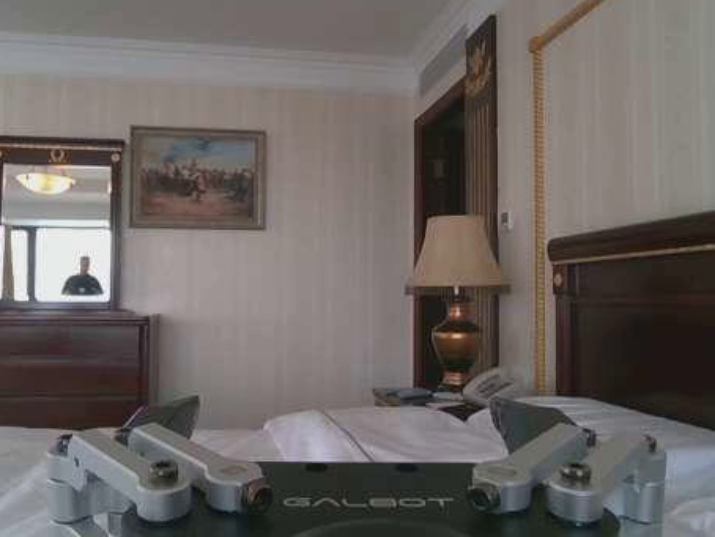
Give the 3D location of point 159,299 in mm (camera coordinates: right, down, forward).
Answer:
(-1144, 184, 3509)

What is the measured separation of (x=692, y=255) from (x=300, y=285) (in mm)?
2421

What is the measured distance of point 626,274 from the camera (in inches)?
71.50

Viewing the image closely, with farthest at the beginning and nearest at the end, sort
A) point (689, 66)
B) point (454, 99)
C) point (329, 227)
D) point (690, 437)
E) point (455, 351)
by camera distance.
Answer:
point (329, 227)
point (454, 99)
point (455, 351)
point (689, 66)
point (690, 437)

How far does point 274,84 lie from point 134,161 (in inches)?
37.71

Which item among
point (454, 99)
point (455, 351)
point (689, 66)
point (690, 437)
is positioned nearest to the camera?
point (690, 437)

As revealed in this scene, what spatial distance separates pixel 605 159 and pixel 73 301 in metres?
2.815

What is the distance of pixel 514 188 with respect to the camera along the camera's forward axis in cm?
256.0

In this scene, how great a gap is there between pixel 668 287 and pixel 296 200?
7.912 feet

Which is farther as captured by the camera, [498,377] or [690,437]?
[498,377]

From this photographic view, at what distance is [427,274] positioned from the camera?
250.5 cm

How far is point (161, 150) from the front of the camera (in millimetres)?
3543

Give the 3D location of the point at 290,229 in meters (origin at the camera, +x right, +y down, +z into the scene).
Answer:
(-0.404, -0.235, 3.695)

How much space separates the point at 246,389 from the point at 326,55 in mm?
2078

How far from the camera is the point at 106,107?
3487 millimetres

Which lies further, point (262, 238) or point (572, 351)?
point (262, 238)

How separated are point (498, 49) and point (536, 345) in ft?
4.274

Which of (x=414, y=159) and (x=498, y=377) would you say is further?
(x=414, y=159)

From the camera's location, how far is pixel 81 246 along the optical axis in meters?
3.406

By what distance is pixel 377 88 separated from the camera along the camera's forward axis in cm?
386.2

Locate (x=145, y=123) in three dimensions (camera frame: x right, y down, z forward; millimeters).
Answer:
(-1239, -848, 3534)

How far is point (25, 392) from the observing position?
2902 millimetres

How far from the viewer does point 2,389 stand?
287.9 cm
